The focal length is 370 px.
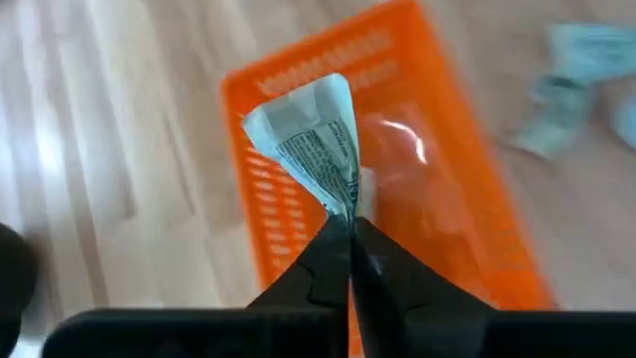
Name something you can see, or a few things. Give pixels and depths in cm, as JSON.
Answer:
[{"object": "orange perforated bin", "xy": [451, 215], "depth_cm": 19.9}]

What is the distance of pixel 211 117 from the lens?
272 mm

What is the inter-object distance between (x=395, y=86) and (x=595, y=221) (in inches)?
5.00

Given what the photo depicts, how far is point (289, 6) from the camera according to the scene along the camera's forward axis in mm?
270

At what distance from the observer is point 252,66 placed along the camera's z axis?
0.656 feet

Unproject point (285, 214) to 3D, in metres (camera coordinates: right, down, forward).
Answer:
(-0.019, 0.020, 0.211)

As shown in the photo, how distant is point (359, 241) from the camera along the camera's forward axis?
91 mm

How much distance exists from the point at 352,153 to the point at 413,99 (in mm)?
118

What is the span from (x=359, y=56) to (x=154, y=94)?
7.22 inches

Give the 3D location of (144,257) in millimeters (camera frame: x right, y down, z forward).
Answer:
(-125, 57, 265)

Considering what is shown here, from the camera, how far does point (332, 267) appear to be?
0.075 meters

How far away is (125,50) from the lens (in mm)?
321

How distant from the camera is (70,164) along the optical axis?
0.313 metres

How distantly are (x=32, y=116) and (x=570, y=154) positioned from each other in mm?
435

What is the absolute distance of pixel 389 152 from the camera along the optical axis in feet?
0.718

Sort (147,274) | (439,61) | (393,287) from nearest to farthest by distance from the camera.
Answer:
(393,287) < (439,61) < (147,274)

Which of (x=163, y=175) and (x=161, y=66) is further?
(x=161, y=66)

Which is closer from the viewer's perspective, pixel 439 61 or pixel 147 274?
pixel 439 61
